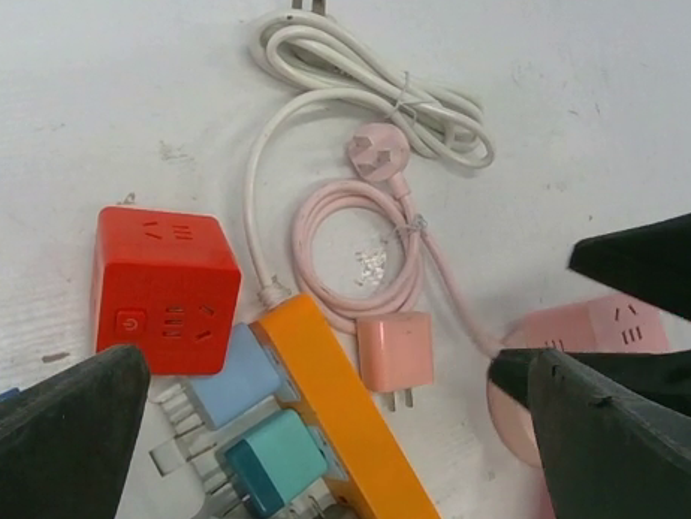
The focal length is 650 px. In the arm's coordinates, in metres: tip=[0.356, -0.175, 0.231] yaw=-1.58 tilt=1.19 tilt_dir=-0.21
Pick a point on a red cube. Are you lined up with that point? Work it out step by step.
Red cube: at (163, 275)
Where the gripper would land, going straight down: (158, 411)
Offset right in the picture ≈ -0.016 m
Offset up in the picture ≈ 0.052 m
Picture right, in the arm's axes = (cos(yaw), sin(yaw)) = (cos(-1.58), sin(-1.58)) = (-0.009, -1.000)
Picture up, in the arm's axes = (-sin(yaw), cos(yaw)) = (1.000, -0.009)
Move = offset right × picture right + offset up × picture up = -0.016 × (-0.009, -1.000) + 0.052 × (1.000, -0.009) = (0.052, 0.016) m
Target = tip + move = (0.356, -0.175) + (0.052, 0.016) = (0.408, -0.159) m
Length of the move = √(0.052² + 0.016²) = 0.054 m
Lined up (within 0.02 m)? 0.054 ≥ 0.02, so no
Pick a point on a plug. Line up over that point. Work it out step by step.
Plug: at (394, 335)
Where the gripper would land, going straight down: (158, 411)
Offset right in the picture ≈ 0.124 m
Offset up in the picture ≈ 0.046 m
Picture right, in the arm's axes = (cos(yaw), sin(yaw)) = (cos(-1.58), sin(-1.58)) = (-0.009, -1.000)
Picture up, in the arm's axes = (-sin(yaw), cos(yaw)) = (1.000, -0.009)
Move = offset right × picture right + offset up × picture up = 0.124 × (-0.009, -1.000) + 0.046 × (1.000, -0.009) = (0.045, -0.124) m
Target = tip + move = (0.356, -0.175) + (0.045, -0.124) = (0.401, -0.299) m
Length of the move = √(0.045² + (-0.124)²) = 0.132 m
Already lined up (within 0.02 m)? 0.132 ≥ 0.02, so no
